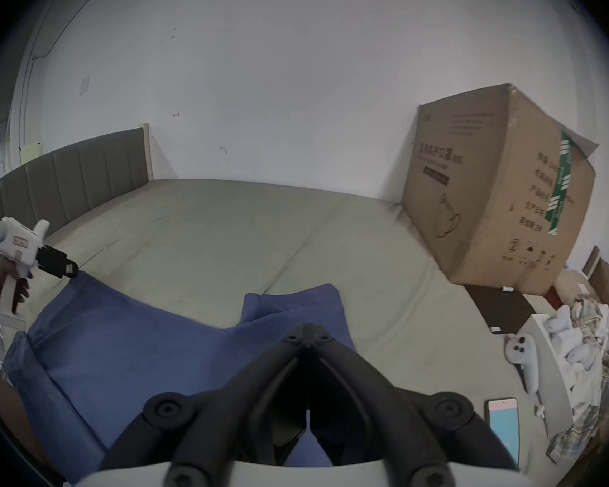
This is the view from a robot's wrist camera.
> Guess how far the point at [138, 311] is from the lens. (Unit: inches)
~10.6 inches
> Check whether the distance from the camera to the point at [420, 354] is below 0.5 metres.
Yes
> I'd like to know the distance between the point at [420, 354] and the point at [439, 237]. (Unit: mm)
~389 millimetres
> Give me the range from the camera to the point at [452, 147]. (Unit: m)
~0.456 metres
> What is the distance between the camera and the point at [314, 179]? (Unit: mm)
~952 millimetres
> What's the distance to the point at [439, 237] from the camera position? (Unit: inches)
~20.3 inches
